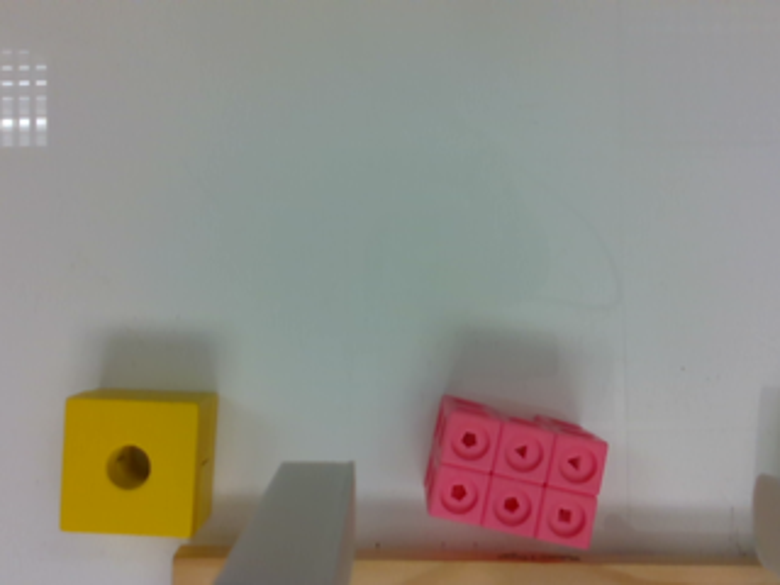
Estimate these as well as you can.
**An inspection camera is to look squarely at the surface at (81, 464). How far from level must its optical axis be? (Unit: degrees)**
89 degrees

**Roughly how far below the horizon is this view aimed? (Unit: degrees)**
90 degrees

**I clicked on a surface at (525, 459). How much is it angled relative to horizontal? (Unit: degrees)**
10 degrees

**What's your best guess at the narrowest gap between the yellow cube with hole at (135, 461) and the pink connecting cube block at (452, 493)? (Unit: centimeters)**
8.4 cm

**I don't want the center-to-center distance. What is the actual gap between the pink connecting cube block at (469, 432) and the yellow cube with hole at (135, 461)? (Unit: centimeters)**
8.7 cm

